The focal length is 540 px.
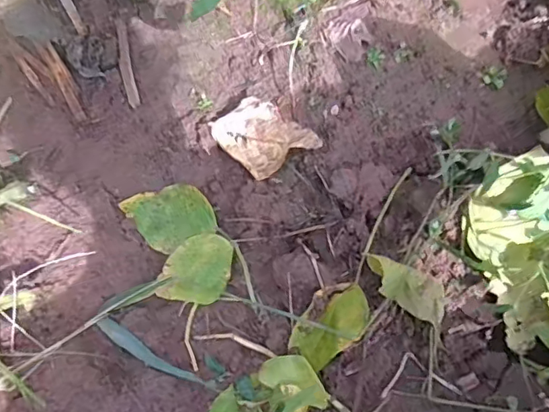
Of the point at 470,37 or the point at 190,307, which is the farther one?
the point at 470,37

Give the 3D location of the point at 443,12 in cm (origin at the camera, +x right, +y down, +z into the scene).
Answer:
(19.3, -22.2, 61.8)

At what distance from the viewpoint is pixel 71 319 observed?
1.455 ft

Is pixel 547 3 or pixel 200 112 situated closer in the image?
pixel 200 112

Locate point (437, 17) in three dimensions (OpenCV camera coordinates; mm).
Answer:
(187, -216, 617)

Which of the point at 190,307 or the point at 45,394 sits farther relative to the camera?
the point at 190,307

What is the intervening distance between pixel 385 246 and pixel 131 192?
0.251 m

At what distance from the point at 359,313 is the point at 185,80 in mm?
301

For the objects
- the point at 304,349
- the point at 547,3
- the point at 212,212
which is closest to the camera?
the point at 304,349

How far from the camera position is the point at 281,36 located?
1.954 ft

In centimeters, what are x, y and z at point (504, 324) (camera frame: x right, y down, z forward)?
(20.1, 10.3, 46.9)

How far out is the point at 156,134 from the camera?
1.824 ft

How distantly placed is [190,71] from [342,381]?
1.136ft

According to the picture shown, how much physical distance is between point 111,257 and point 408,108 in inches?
12.93

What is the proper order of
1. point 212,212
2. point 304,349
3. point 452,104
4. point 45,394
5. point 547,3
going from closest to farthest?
point 45,394 → point 304,349 → point 212,212 → point 452,104 → point 547,3

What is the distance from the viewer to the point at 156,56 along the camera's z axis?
0.576m

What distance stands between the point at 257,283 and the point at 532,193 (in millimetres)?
252

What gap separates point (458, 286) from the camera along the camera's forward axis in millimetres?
484

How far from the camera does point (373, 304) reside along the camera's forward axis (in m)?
0.495

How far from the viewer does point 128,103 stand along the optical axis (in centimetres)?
55.7

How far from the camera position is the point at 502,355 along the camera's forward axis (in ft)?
1.531

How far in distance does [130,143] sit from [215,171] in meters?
0.093

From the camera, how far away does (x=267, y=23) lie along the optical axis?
596 mm
